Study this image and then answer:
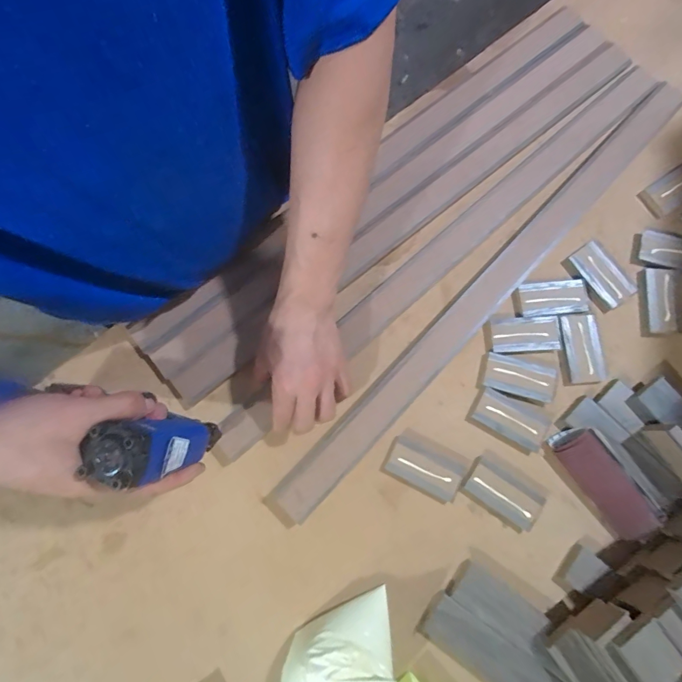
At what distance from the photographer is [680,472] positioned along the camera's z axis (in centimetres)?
39.7

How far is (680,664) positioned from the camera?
0.317 meters

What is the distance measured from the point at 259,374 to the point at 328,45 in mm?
291

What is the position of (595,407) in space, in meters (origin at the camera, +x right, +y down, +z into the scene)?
(0.286, 0.075, 0.431)

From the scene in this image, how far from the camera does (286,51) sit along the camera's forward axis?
10.50 inches

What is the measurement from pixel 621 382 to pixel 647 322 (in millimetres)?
83

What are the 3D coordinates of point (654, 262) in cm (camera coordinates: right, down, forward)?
(37.6, -9.4, 46.0)

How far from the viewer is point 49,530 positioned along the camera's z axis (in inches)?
16.00

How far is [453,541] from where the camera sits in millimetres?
410

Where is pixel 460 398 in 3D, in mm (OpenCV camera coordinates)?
(138, 67, 442)

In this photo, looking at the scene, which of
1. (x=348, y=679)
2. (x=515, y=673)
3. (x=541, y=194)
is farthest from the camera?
(x=541, y=194)

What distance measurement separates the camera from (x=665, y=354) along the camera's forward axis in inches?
17.70

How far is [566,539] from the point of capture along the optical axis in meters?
0.410

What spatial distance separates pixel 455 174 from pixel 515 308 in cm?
18.5

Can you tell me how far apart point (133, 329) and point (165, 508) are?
7.84 inches

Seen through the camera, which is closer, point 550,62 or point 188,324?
point 188,324

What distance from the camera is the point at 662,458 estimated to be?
16.06 inches

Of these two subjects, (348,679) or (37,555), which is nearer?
(348,679)

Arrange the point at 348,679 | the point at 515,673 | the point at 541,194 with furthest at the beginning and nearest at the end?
the point at 541,194
the point at 515,673
the point at 348,679

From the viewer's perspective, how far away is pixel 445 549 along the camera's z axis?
408 mm

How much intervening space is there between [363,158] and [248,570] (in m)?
0.413

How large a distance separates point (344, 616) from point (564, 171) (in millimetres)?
566
